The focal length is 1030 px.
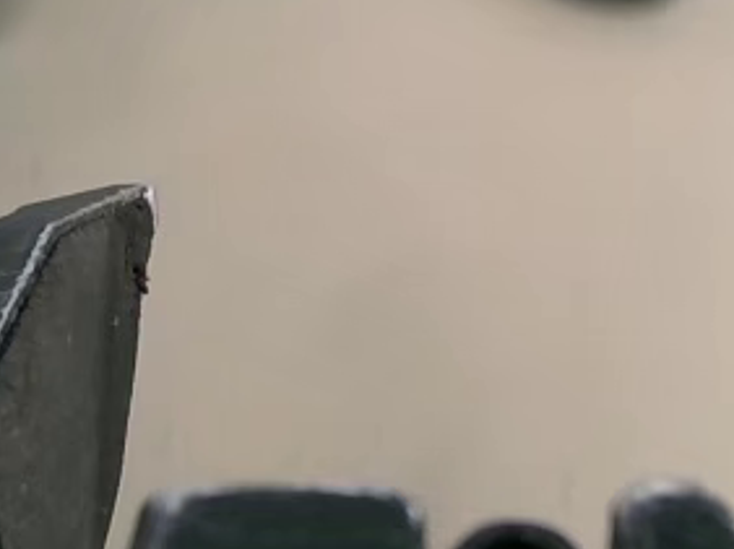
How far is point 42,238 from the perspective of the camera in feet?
0.259

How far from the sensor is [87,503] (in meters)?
0.082

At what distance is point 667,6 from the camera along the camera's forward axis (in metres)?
0.282

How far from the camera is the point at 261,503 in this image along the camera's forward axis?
5.3 centimetres

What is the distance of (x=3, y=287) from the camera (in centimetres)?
7.2

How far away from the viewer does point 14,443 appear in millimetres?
68

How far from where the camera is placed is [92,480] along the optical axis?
0.084m

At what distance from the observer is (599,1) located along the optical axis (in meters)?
0.280
